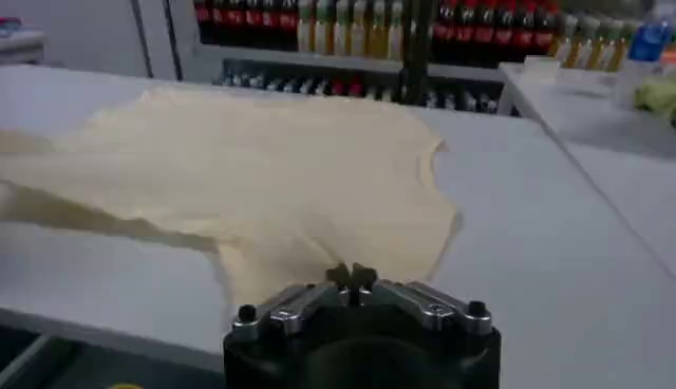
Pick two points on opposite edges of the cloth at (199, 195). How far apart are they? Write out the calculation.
True size ~ 50.8 cm
Endpoints: (12, 184), (454, 210)
Size in pixels = sqrt((454 - 12)**2 + (210 - 184)**2) = 443 px
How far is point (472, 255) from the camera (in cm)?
35.2
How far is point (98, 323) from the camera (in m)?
0.259
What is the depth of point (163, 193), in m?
0.408
